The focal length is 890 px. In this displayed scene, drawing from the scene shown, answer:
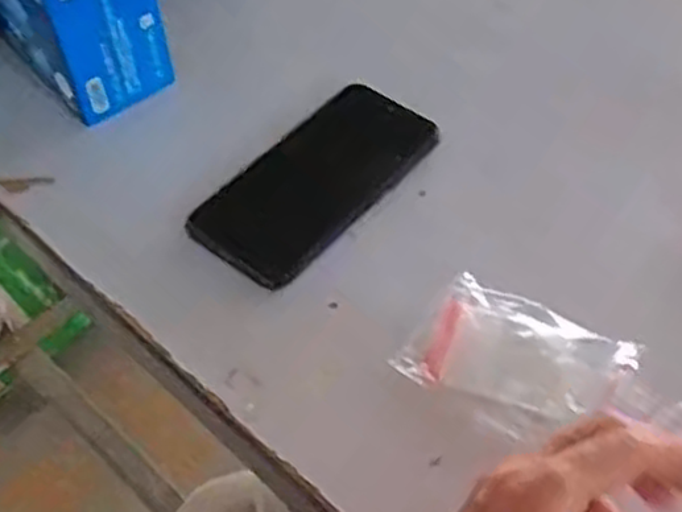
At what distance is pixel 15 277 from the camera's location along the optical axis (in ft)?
4.370

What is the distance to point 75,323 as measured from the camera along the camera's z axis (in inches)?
51.99

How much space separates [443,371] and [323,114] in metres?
0.195

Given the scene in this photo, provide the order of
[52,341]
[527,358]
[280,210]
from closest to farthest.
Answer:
[527,358], [280,210], [52,341]

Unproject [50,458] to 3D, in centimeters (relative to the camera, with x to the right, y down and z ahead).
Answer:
(-44.0, 30.7, 137.1)

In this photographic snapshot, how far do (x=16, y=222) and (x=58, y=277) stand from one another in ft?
0.133

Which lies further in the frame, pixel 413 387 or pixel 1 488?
pixel 1 488

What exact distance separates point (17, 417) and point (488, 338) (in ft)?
3.563

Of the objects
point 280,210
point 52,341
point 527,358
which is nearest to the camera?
point 527,358

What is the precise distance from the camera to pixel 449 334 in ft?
1.550

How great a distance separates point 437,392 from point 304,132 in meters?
0.195

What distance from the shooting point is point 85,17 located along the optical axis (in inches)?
21.57

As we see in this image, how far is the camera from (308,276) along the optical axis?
50.3 centimetres

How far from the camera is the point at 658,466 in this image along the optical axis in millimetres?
341

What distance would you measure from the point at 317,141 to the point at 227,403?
180 millimetres

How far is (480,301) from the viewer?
0.486 m

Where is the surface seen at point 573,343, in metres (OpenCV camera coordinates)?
(0.123, 0.046, 0.468)

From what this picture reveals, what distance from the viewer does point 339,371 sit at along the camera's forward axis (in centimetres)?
46.8

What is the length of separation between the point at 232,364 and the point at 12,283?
95.3 cm

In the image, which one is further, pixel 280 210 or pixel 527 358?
pixel 280 210

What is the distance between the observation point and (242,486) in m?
0.618

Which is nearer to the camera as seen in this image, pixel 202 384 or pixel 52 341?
pixel 202 384

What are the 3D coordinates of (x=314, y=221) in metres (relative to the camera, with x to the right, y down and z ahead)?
(-0.015, -0.020, 0.523)
